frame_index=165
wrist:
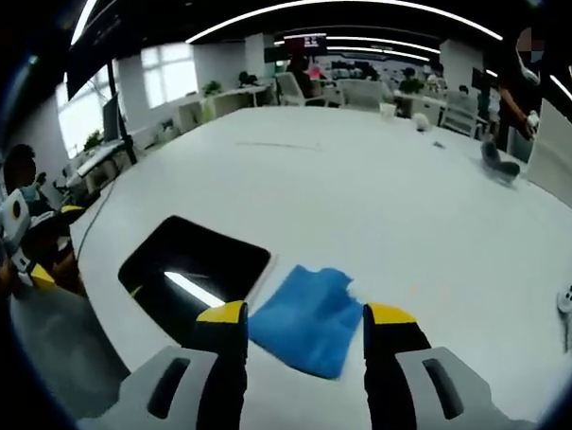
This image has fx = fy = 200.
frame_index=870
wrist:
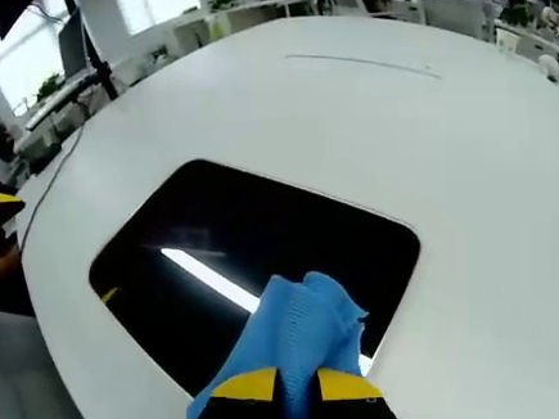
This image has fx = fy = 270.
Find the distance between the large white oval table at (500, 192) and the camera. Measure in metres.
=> 0.175m
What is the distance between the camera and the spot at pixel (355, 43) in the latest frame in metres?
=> 0.521m
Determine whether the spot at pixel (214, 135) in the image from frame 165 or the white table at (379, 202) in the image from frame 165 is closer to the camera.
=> the white table at (379, 202) in the image from frame 165
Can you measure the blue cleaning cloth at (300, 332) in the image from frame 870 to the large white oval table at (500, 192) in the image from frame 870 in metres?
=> 0.205m
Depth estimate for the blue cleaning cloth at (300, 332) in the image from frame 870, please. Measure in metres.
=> 0.105m
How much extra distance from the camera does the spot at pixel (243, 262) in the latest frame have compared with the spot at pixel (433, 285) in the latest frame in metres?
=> 0.033m
